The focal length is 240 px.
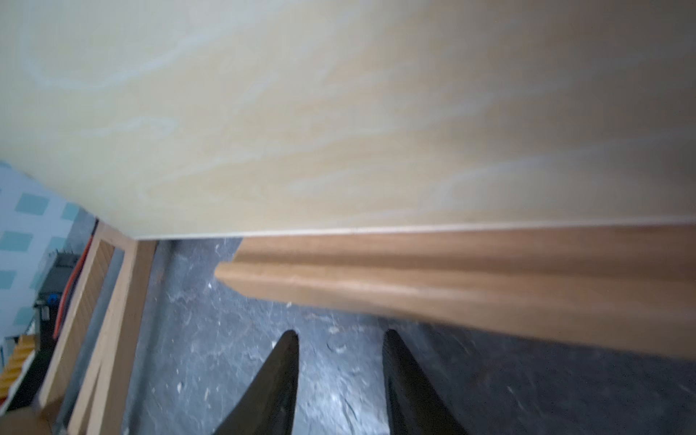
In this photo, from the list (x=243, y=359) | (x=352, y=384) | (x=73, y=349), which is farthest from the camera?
(x=73, y=349)

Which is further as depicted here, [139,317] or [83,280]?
[83,280]

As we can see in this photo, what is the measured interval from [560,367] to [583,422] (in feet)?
0.05

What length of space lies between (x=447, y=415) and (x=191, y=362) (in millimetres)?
213

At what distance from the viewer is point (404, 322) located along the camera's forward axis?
0.12 m

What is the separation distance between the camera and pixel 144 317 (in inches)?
9.71

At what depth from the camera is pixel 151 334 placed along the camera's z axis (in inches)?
9.21

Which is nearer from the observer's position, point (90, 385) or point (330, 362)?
point (330, 362)

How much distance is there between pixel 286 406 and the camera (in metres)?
0.08

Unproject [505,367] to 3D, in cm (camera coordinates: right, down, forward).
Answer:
(6.8, 6.0, 10.1)

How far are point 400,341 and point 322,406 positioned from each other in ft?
0.26

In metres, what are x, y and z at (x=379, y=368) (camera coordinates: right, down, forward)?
(0.019, 0.075, 0.125)

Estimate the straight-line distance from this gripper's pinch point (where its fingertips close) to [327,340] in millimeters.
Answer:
53

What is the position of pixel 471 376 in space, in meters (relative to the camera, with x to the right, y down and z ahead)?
(0.056, 0.066, 0.105)

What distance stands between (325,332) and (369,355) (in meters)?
0.03

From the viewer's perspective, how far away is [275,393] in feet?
0.23

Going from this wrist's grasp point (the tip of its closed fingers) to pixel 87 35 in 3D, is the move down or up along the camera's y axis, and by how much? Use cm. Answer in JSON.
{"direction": "up", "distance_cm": 8.6}

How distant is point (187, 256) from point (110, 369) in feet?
0.31

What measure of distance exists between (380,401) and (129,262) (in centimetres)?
23.2

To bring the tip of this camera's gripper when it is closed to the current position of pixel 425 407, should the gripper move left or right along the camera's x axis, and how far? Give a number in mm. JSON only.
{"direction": "right", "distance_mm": 21}

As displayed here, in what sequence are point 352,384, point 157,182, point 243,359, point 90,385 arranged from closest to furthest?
point 157,182, point 352,384, point 243,359, point 90,385

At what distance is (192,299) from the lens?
0.22m

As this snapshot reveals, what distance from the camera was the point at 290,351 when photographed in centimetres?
8.4

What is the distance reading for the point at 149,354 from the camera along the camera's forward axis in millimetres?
227

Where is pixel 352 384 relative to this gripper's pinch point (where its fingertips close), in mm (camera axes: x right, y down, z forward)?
(5, 35, 34)

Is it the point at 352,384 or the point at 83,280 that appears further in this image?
the point at 83,280

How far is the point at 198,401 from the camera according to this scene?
0.18 meters
